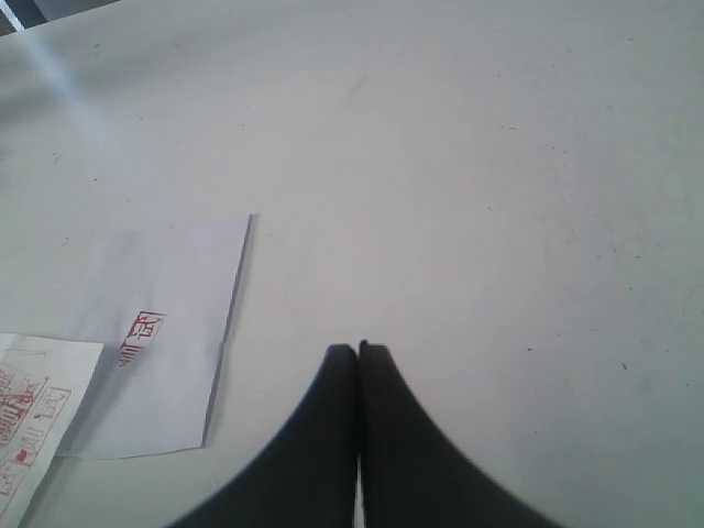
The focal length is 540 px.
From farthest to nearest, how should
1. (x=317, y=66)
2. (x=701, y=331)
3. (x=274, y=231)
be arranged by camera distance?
(x=317, y=66) → (x=274, y=231) → (x=701, y=331)

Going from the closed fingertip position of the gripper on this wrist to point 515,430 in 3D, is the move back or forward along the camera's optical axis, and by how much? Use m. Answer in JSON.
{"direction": "forward", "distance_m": 0.109}

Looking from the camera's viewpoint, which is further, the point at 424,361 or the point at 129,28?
the point at 129,28

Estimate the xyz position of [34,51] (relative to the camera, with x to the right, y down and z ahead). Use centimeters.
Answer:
(-36.1, -21.6, 62.7)

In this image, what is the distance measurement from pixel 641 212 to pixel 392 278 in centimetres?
13.8

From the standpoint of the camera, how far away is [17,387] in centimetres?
29.4

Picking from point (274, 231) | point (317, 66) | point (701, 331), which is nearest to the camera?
point (701, 331)

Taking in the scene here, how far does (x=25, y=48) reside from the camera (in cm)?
63.9

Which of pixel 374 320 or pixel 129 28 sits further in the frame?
pixel 129 28

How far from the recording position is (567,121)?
1.168 ft

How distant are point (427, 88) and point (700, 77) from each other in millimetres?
179

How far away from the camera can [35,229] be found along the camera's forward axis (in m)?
0.396

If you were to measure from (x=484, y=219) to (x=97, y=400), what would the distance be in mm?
231

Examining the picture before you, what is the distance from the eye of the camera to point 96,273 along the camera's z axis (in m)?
0.349

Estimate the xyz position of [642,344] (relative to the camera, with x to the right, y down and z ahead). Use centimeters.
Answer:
(13.0, 4.7, 24.3)

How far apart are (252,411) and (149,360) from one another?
7.2 centimetres

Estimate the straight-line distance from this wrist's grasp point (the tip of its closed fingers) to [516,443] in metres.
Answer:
0.135

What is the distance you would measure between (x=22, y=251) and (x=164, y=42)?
0.287m

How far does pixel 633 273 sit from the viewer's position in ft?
0.884

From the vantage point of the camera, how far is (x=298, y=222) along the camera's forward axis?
0.343m

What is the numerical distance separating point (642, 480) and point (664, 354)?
58 millimetres

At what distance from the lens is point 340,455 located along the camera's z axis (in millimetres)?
76

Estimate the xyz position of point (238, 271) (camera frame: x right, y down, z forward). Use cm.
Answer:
(-6.7, 1.9, 32.5)

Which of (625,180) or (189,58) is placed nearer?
(625,180)

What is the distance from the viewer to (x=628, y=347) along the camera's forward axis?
24.4 cm

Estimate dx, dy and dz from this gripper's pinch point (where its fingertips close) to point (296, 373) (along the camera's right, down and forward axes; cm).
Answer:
(-2.8, 3.5, 15.0)

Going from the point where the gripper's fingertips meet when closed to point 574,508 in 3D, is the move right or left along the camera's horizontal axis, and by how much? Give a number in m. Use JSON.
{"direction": "right", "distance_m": 0.082}
